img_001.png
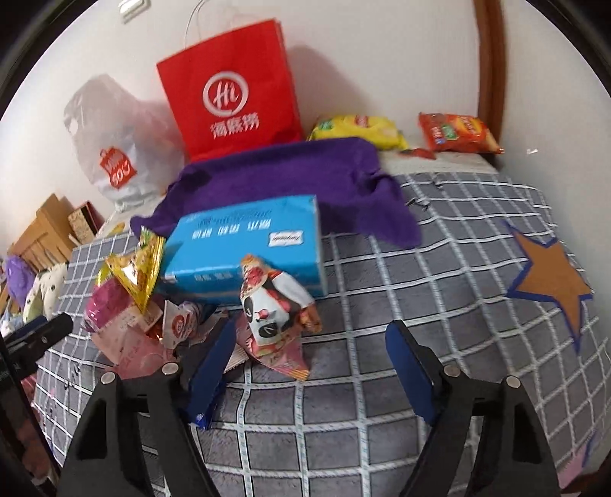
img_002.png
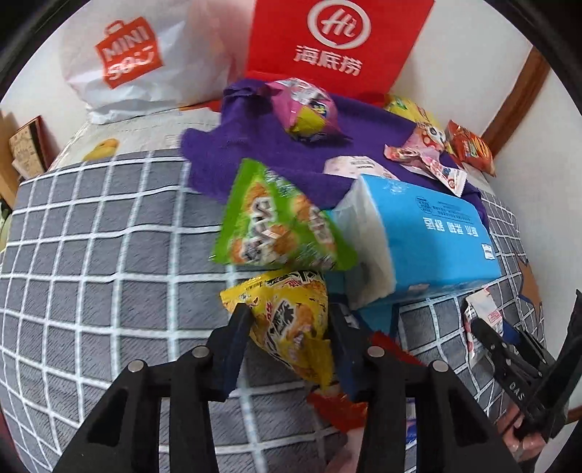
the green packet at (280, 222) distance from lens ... 13 cm
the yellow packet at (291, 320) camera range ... 10 cm
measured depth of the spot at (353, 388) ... 6 cm
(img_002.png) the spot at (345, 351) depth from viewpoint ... 8 cm
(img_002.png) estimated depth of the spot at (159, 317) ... 13 cm
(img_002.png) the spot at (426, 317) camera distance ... 16 cm
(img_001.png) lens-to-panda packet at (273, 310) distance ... 14 cm
